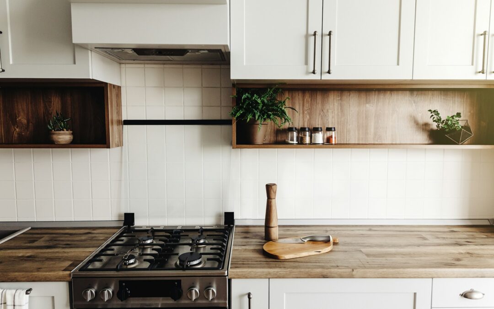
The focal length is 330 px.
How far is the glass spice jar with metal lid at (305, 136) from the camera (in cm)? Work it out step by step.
Opposite edges: (304, 127), (304, 144)
Physical size: about 10.0 cm
Apparent size = 144 - 127 = 17 px
Depth = focal length * physical size / apparent size = 330 * 10.0 / 17 = 194.1 cm
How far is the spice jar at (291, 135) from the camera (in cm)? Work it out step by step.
Opposite edges: (291, 126), (291, 144)
Physical size: about 9.9 cm
Apparent size = 144 - 126 = 18 px
Depth = focal length * physical size / apparent size = 330 * 9.9 / 18 = 181.5 cm
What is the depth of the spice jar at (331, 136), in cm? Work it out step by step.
Opposite edges: (331, 126), (330, 144)
Physical size: about 10.4 cm
Apparent size = sqrt((331 - 330)^2 + (144 - 126)^2) = 18 px
Depth = focal length * physical size / apparent size = 330 * 10.4 / 18 = 190.7 cm
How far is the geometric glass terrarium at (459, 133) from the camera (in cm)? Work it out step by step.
Opposite edges: (448, 138), (467, 120)
Physical size: about 15.2 cm
Apparent size = sqrt((467 - 448)^2 + (138 - 120)^2) = 26 px
Depth = focal length * physical size / apparent size = 330 * 15.2 / 26 = 192.9 cm
